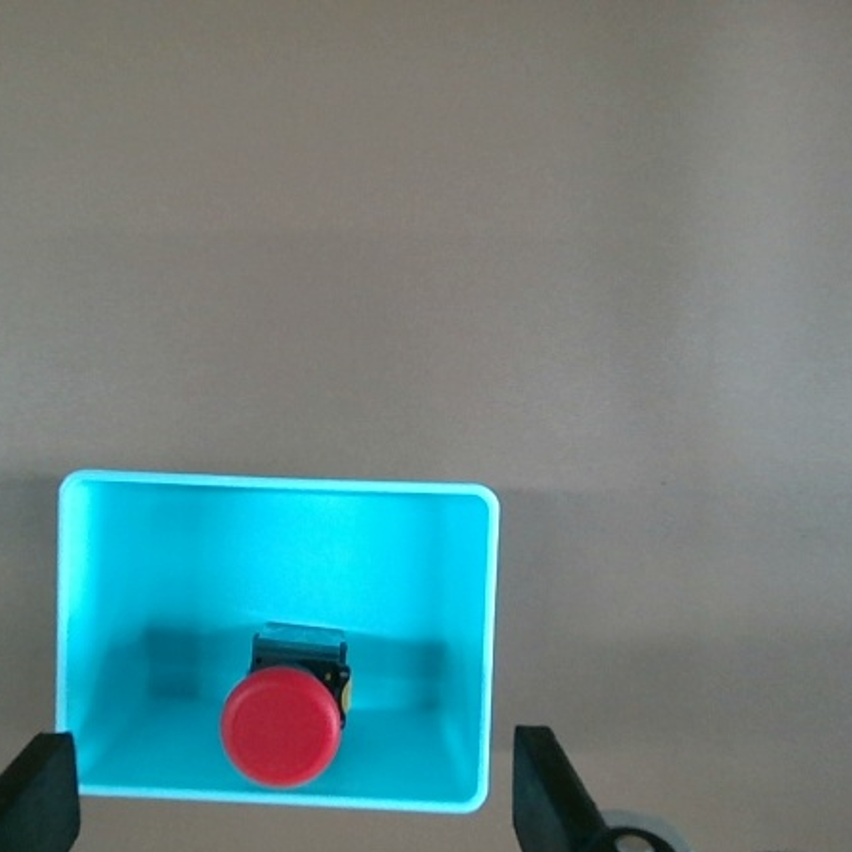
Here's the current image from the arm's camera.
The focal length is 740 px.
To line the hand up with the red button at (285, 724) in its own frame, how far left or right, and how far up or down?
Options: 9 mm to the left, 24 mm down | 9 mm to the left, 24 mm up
9 mm to the left, 24 mm down
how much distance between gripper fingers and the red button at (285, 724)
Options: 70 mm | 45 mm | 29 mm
70 mm
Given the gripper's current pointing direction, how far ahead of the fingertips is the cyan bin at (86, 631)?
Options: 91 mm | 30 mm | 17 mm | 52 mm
91 mm
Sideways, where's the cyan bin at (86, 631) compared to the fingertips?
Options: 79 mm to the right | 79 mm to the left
79 mm to the left
